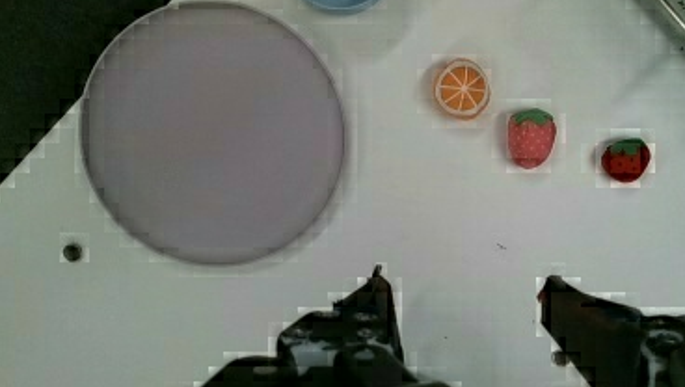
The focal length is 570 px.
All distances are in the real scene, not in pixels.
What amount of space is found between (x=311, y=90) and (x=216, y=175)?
0.116 m

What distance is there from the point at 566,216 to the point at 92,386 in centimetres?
47.4

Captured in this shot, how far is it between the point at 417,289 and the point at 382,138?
0.487ft

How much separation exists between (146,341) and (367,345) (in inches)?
18.78

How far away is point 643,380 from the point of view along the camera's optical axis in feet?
0.403

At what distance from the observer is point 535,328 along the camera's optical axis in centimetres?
54.1

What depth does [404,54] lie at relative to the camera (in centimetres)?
55.7

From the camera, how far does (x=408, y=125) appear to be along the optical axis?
1.815ft

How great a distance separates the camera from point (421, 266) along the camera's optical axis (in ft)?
1.788

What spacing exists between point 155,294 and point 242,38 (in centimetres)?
25.1

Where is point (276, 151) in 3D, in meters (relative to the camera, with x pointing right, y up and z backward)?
(-0.060, 0.038, -0.527)

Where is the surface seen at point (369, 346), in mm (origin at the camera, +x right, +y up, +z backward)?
(5, -31, -115)

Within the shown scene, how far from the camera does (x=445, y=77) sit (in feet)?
1.806

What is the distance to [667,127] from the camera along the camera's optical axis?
555 millimetres

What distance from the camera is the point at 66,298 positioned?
0.543m

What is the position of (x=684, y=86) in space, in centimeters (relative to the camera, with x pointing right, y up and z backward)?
(33.5, 10.5, -55.7)

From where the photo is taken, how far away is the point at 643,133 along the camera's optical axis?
1.819 ft

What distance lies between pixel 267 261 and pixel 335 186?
0.315 feet
